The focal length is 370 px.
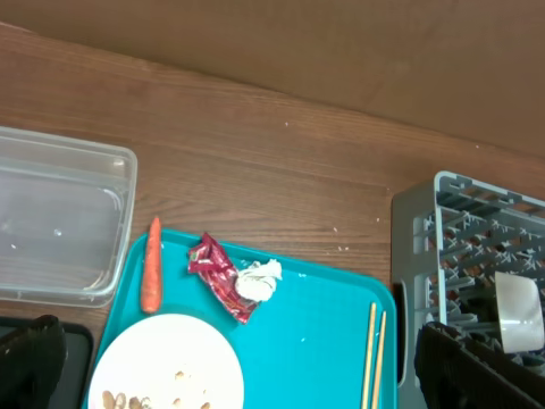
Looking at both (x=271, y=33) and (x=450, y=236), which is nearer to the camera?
(x=271, y=33)

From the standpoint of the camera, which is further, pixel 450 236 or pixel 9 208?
pixel 450 236

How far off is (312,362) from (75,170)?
0.435 metres

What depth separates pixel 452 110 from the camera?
0.728 m

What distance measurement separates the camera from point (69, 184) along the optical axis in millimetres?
509

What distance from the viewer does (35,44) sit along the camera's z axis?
0.576 meters

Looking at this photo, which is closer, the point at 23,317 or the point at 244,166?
the point at 23,317

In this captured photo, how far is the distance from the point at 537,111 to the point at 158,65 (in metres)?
0.698

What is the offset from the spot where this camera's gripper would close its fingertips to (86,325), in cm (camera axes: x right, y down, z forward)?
(-22.9, 12.1, 35.7)

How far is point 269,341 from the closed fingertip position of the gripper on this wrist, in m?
0.454

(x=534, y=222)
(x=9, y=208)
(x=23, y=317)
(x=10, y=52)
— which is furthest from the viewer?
(x=534, y=222)

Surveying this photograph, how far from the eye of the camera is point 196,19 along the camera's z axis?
1.838 feet

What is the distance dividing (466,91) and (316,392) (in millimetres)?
564

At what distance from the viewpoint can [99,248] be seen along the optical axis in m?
0.491

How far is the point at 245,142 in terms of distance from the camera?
0.634 m

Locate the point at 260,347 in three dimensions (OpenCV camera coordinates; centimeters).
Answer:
(-1.8, 19.9, 51.3)

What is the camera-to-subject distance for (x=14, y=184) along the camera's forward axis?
1.589ft

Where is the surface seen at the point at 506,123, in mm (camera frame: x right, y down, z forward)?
(454, -158, 753)

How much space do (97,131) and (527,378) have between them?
0.602m

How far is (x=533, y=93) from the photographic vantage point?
676 millimetres

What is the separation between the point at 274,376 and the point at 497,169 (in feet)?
2.063

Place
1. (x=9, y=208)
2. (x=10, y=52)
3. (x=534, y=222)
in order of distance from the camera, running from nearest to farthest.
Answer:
(x=9, y=208) < (x=10, y=52) < (x=534, y=222)

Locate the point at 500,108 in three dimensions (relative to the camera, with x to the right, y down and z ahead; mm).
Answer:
(420, -178, 716)

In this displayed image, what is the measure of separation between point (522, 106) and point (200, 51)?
0.590 m

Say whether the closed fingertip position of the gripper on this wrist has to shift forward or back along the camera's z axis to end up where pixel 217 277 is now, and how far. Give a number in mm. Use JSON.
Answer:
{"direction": "forward", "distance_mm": 408}

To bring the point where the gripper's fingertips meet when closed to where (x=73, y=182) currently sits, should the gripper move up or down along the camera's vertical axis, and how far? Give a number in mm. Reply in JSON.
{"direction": "up", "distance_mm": 66}

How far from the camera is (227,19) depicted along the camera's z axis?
1.832 feet
